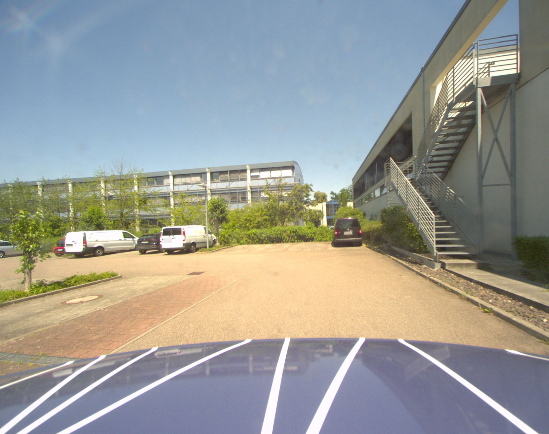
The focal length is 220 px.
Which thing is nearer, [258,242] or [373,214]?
[258,242]

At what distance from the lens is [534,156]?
5.27 metres

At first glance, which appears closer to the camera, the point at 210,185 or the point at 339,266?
the point at 339,266

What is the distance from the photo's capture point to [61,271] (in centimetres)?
1164

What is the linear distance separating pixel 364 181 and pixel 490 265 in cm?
2587

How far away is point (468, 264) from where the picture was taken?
6.39m

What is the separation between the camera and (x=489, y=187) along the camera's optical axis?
22.3 ft

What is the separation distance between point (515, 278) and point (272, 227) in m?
15.6

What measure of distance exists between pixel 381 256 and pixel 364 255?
97cm

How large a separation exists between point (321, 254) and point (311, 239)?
6087 mm

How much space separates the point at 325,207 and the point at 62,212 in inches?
2168

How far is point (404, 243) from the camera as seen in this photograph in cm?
838

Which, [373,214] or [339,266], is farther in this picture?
[373,214]

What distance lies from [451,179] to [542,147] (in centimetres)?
390

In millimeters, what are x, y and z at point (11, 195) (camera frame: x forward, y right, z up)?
(28017, -30673, 2414)

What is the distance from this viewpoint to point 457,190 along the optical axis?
856 centimetres

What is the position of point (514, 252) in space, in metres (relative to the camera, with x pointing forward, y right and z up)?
(4.43, 5.21, -0.78)

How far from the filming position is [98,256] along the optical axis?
1674 cm

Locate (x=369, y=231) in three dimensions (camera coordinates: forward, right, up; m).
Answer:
(13.35, 5.97, -0.91)

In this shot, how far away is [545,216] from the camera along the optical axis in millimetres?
4985

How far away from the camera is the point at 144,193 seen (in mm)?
28177

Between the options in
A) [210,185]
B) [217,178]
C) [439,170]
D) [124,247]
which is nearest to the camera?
[439,170]

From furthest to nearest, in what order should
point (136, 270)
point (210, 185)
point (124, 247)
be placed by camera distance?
point (210, 185)
point (124, 247)
point (136, 270)
